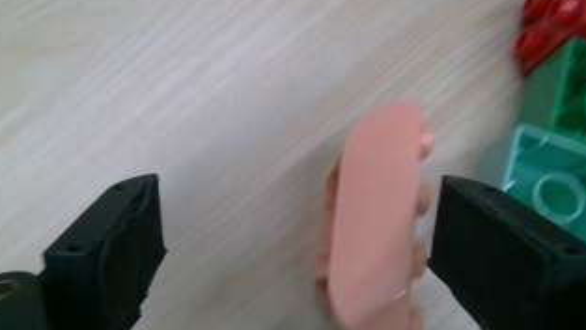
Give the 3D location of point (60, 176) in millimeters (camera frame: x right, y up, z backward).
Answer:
(-79, -4, -132)

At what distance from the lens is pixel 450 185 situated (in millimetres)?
94

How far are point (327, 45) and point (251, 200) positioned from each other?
6.3cm

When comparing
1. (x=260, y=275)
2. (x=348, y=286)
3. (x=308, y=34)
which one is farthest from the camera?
(x=308, y=34)

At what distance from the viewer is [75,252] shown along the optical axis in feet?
0.21

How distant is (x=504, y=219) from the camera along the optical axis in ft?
0.25

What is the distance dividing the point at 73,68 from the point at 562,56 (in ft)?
0.53

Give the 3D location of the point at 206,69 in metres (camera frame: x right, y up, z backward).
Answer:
(-0.031, 0.034, -0.145)

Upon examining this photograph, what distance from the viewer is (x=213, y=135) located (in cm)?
13.8

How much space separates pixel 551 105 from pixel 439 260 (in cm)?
6.2

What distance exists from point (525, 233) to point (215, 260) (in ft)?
0.28

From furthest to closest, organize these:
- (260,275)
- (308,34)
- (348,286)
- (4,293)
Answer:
(308,34), (260,275), (348,286), (4,293)

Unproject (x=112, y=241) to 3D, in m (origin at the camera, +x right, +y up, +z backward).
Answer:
(-0.032, -0.014, -0.069)

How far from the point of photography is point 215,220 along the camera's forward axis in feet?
0.43

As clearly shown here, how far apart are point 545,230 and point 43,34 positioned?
0.549 ft

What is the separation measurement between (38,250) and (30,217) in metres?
0.01

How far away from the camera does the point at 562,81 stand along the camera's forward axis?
0.12 meters

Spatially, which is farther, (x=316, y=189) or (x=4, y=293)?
(x=316, y=189)

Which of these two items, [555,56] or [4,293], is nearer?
[4,293]

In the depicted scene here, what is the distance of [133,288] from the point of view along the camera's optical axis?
7.7 cm

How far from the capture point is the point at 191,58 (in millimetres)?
146

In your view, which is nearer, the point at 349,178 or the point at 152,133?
the point at 349,178

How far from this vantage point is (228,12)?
0.15 metres
